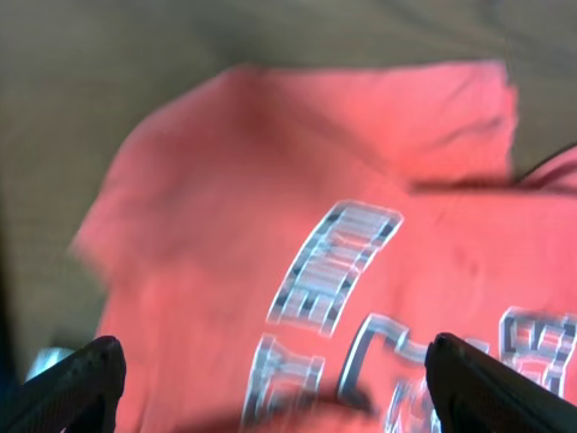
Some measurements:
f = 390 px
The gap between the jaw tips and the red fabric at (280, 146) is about 20 cm.
